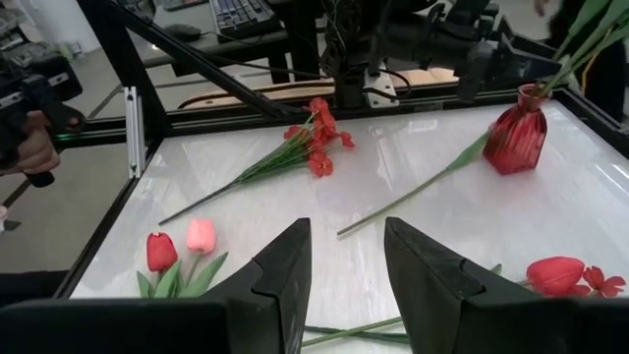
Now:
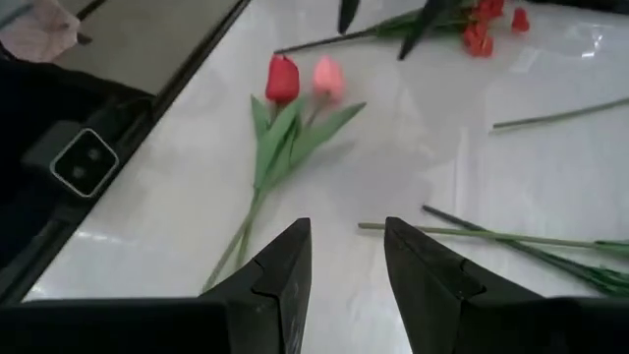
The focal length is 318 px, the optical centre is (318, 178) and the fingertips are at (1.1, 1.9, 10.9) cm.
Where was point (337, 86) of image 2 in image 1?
[209, 240]
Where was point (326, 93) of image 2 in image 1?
[200, 250]
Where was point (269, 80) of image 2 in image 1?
[149, 256]
